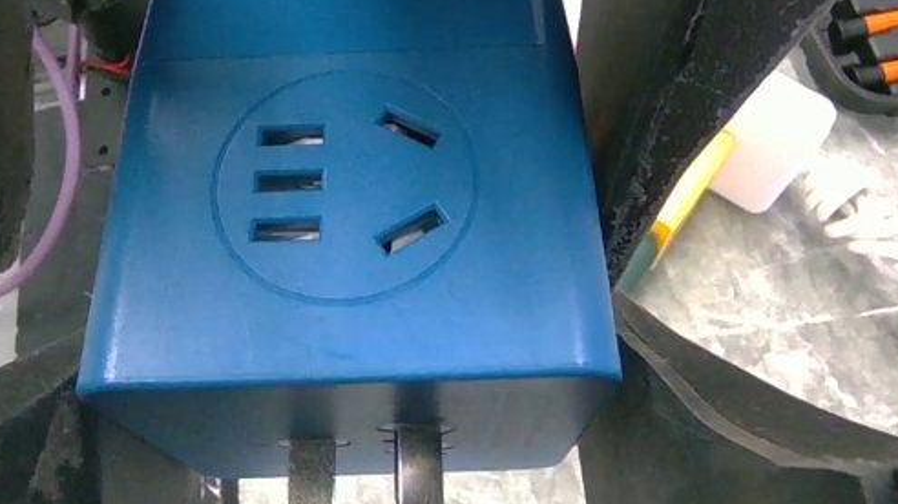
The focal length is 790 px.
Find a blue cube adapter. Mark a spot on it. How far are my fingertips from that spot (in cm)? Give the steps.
Where the fingertips would meet: at (390, 284), depth ~ 14.9 cm
Blue cube adapter: at (351, 280), depth ~ 8.7 cm
Ahead = object depth - fingertip depth = 8.7 - 14.9 = -6.2 cm
Right of the fingertips ~ -0.2 cm
Down from the fingertips ~ -0.8 cm
Straight-line distance = sqrt(ahead**2 + right**2 + down**2) = sqrt((-6.2)**2 + (-0.2)**2 + (-0.8)**2) = 6.3 cm
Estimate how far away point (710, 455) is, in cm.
7.3
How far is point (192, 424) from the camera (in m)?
0.095
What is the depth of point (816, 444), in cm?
6.7
